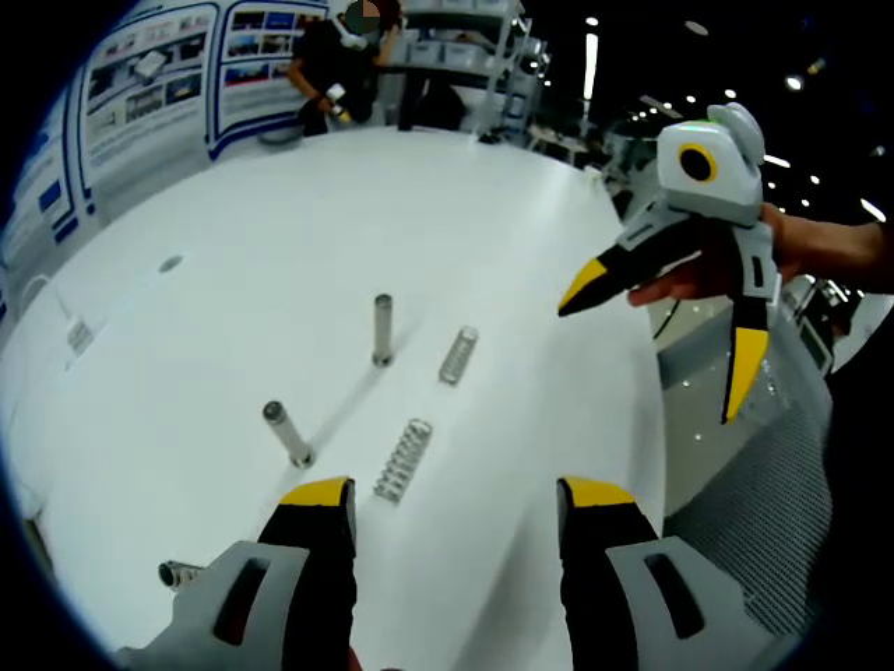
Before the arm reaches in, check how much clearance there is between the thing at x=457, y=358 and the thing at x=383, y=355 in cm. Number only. 3.6
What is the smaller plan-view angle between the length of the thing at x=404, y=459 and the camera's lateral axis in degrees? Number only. 69
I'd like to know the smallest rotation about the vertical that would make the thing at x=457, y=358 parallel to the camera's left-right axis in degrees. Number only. 69
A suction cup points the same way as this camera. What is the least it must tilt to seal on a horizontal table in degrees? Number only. 45
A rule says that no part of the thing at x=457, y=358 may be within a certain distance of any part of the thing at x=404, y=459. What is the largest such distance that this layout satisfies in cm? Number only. 3.8
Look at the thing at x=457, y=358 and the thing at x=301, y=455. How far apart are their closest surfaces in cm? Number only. 10.1
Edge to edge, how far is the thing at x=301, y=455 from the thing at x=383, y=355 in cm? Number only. 7.9
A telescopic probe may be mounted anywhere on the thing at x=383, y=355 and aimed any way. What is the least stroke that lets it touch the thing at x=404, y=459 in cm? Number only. 5.1
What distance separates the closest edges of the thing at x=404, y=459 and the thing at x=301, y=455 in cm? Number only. 4.0
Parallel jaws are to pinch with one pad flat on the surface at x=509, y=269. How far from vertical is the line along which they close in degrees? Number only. 0
